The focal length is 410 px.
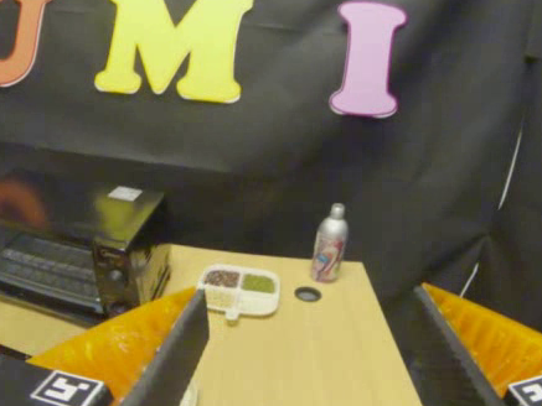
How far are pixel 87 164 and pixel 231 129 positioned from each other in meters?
0.362

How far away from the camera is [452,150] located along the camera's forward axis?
34.76 inches

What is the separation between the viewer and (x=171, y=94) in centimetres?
83.6

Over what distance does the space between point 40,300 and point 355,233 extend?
71.6 centimetres

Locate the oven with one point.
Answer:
[65, 250]

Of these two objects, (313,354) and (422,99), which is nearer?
(313,354)

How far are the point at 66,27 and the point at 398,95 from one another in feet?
2.670

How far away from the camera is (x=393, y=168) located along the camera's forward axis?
901 mm

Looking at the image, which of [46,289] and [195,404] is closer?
[195,404]

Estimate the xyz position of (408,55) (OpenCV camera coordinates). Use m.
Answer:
(0.310, -0.373, 0.802)

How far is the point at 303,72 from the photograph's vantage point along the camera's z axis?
822 millimetres

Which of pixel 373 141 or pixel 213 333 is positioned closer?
pixel 213 333

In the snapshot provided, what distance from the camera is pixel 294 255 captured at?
975 millimetres

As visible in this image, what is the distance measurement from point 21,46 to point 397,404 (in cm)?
112.9

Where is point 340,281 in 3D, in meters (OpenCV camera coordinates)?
(0.147, 0.198, 0.846)

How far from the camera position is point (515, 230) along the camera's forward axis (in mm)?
853

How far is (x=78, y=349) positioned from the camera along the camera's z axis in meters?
0.104

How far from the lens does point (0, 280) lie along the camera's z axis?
59.6 centimetres
